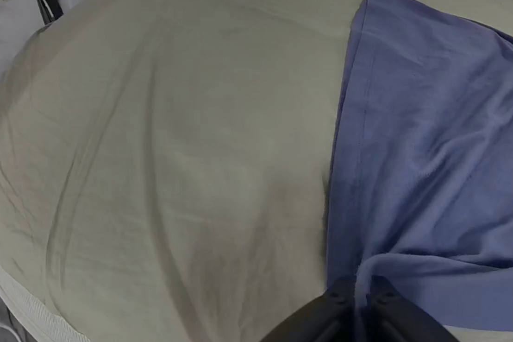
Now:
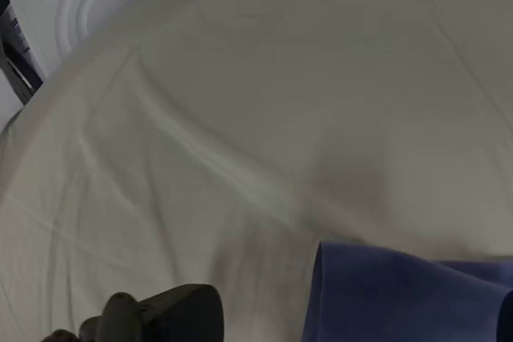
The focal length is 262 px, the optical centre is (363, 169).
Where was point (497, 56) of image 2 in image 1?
[441, 6]
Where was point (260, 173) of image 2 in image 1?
[311, 21]
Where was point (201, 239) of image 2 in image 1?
[281, 38]
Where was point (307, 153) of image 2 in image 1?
[334, 18]
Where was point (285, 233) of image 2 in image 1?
[327, 38]
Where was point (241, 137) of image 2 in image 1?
[298, 11]
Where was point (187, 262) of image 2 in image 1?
[273, 44]
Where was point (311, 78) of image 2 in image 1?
out of view
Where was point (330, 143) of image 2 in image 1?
[345, 17]
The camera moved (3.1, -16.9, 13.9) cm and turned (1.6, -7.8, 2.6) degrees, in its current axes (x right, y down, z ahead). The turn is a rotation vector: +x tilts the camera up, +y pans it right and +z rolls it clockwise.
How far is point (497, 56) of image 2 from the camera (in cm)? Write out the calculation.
Match in image 1: (441, 6)
Lens distortion: too large to triangulate
Depth ≈ 26.2 cm
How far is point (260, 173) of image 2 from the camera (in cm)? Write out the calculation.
Match in image 1: (311, 21)
Lens distortion: too large to triangulate
Depth ≈ 15.1 cm
